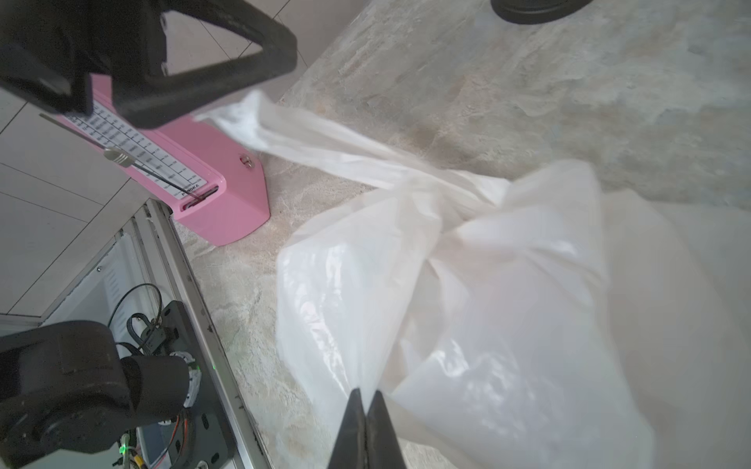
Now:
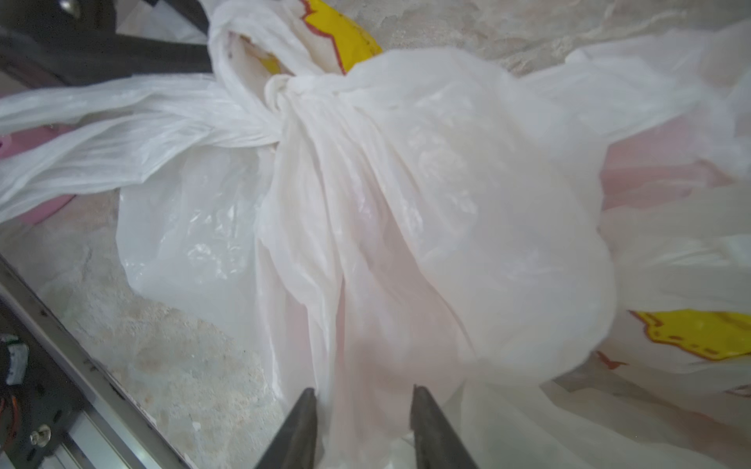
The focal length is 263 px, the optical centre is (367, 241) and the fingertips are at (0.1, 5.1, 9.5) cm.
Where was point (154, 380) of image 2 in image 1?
[298, 466]
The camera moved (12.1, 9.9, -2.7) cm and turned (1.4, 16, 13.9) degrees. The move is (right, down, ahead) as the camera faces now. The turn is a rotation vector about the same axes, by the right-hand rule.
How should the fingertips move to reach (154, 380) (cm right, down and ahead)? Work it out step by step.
Match in image 1: (298, 466)
Lens distortion: small
Without the rotation = (298, 466) rotated by (-1.4, -16, -13.9) degrees = (276, 519)
Parallax in y = 519 - 380 = 139 px
Pixels from centre = 519 - 241 = 278 px
Depth = (focal length * move down - pixels from centre * move ahead) / parallax = (263 * 9.9 - 278 * (-2.7)) / 139 = (2603.7 - (-750.6)) / 139 = 3354.3 / 139 = 24.1 cm
Right of the camera ~ -19.6 cm
Down from the camera ~ 11.8 cm
Offset = (right, down, depth) - fingertips = (-19.6, 11.8, 24.1) - (0.1, 5.1, 9.5) = (-19.7, 6.7, 14.6) cm
Would the fingertips close on that exact spot? no
